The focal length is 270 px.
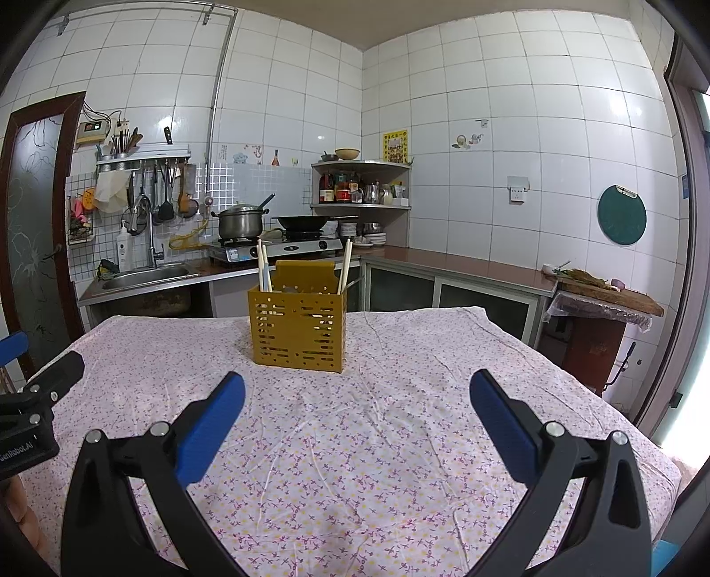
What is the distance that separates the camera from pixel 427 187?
6.163 feet

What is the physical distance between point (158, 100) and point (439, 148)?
6.388 feet

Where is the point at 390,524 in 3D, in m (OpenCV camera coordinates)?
(0.031, 0.206, 0.174)

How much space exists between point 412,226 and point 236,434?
1.977m

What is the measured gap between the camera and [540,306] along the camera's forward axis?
957 mm

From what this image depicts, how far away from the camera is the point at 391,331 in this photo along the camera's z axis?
58.0 centimetres

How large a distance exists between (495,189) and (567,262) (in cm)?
65.4

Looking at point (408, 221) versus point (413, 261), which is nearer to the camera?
point (413, 261)

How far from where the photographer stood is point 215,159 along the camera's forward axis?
1.415 m

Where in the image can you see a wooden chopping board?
(608,295)

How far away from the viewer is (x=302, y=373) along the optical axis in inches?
16.51

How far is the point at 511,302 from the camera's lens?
1.069m

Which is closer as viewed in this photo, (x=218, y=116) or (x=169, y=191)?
(x=169, y=191)

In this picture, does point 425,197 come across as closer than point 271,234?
No

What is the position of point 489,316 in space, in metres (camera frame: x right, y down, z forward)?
(0.630, 0.119, 1.174)

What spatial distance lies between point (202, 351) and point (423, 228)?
1.819 m

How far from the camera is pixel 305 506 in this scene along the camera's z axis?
0.632 feet

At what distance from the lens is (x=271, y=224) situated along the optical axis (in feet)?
5.956
